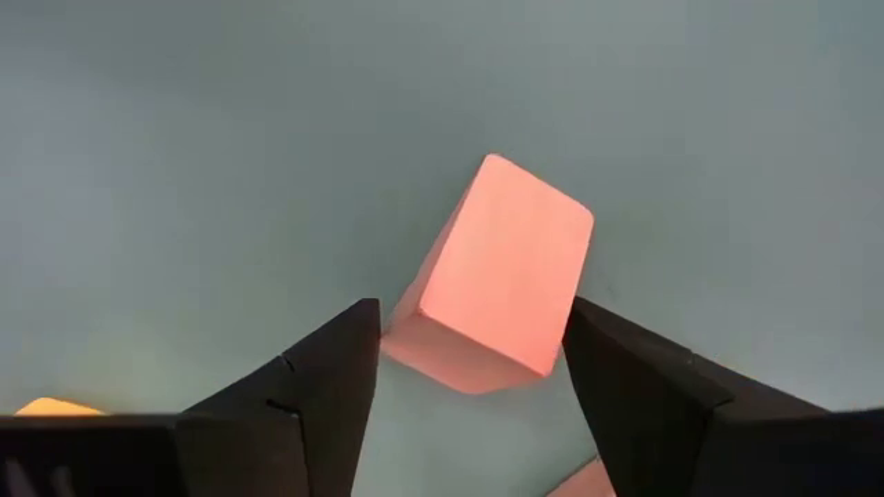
1. What's the depth of the pale pinkish-tan block @ (499, 269) in this frame?
[1] 4.3 cm
[2] 16.9 cm
[3] 8.5 cm
3
2. Shift the hand to face the pale pinkish-tan block @ (499, 269): how much over and up or down?
[1] right 0.1 cm, down 2.1 cm
[2] right 0.1 cm, up 2.1 cm
2
